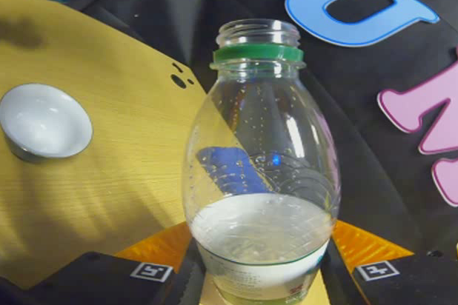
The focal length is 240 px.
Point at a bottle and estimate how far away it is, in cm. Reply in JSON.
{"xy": [261, 167], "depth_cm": 7.6}
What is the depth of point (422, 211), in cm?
40.8
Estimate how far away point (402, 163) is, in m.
0.430
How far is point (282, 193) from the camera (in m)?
0.077
